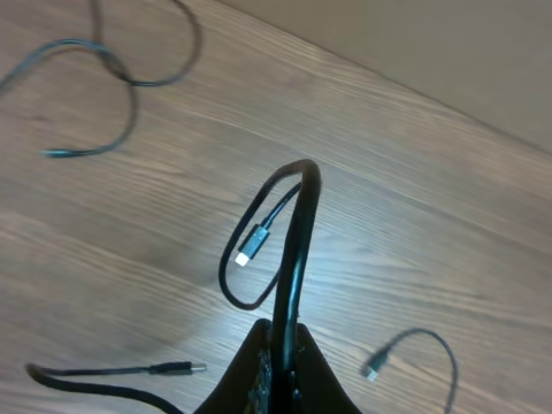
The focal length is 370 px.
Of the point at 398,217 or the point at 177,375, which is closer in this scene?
the point at 177,375

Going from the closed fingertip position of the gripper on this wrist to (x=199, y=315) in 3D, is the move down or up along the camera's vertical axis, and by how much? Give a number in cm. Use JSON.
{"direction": "down", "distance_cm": 9.7}

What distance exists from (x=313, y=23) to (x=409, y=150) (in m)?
0.225

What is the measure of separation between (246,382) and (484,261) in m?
0.560

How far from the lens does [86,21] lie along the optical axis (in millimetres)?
497

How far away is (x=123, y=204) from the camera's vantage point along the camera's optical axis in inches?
18.16

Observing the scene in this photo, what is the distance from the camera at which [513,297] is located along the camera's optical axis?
52.6cm

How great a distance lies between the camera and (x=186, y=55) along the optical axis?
0.512 metres

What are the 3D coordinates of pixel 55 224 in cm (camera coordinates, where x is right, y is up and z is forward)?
(-25.9, -2.1, 44.4)

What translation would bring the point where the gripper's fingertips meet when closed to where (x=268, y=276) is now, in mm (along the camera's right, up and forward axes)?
(-11, -54, 379)

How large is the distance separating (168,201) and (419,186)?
0.347 metres

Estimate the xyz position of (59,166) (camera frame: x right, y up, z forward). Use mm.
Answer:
(-263, 49, 457)

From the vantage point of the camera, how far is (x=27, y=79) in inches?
18.48

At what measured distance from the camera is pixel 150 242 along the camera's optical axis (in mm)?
458

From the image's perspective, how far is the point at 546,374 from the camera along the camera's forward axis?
1.679ft

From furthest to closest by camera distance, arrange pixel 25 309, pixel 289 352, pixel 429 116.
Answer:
pixel 429 116, pixel 25 309, pixel 289 352

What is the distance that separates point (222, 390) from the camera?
6.1 cm

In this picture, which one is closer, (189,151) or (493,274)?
(189,151)

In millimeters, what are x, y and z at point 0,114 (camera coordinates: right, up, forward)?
(-333, 112, 457)

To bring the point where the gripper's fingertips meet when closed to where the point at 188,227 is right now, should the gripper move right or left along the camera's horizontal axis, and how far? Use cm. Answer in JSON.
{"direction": "left", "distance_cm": 11.1}

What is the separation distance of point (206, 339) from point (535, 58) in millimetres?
518

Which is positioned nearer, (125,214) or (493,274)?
(125,214)

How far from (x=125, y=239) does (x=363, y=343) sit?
0.325m

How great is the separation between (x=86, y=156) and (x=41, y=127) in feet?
0.213

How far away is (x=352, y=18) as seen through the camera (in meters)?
0.482

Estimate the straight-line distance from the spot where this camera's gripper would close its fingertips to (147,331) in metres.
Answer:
0.391

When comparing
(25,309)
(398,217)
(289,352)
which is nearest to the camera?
(289,352)
